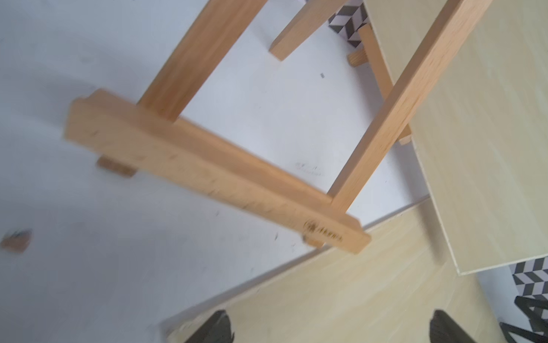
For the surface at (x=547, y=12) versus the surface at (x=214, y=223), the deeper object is the surface at (x=547, y=12).
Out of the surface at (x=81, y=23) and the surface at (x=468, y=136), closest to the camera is the surface at (x=81, y=23).
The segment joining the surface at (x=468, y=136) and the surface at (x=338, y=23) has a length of 30.6 centimeters.
